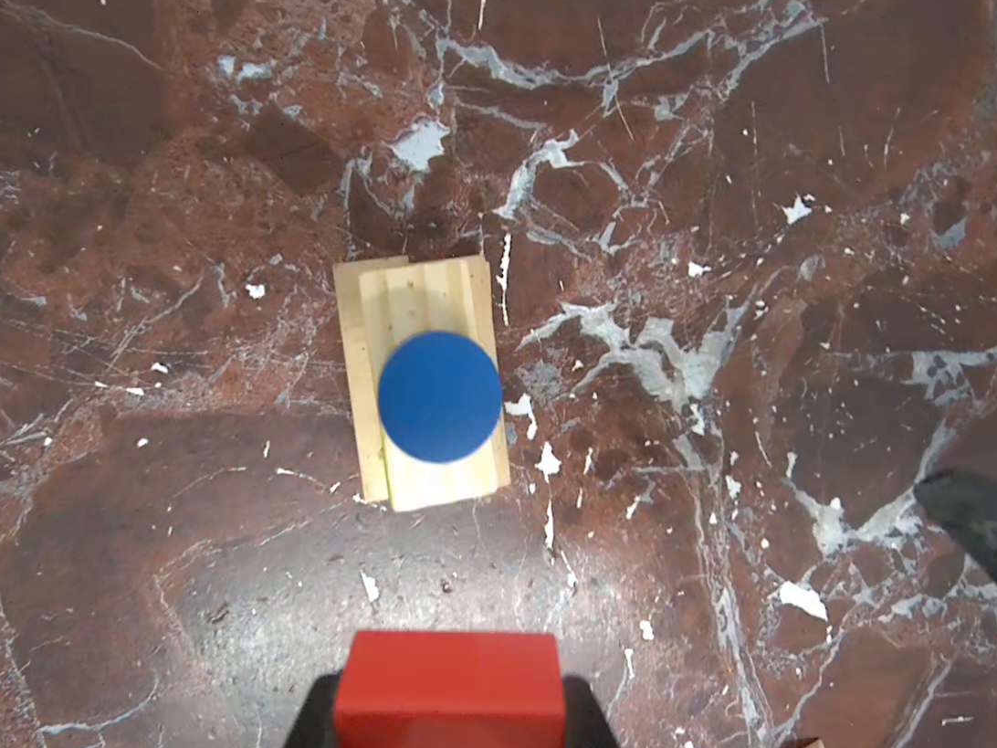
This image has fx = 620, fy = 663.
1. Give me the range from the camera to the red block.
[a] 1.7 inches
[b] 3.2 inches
b
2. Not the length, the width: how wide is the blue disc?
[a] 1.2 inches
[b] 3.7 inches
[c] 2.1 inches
a
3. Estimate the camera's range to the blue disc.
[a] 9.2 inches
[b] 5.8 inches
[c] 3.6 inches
b
